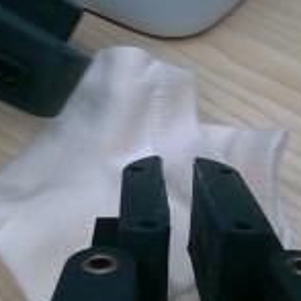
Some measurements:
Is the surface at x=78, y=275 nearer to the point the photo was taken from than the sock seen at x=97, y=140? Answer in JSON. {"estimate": true}
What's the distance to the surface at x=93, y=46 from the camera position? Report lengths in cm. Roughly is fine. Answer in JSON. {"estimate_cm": 22}
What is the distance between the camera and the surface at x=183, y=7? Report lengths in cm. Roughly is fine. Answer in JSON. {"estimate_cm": 20}
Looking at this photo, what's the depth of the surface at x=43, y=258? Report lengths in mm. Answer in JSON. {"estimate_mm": 112}
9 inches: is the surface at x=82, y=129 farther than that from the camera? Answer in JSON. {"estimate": false}
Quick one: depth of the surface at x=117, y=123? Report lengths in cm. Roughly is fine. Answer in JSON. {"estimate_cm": 12}
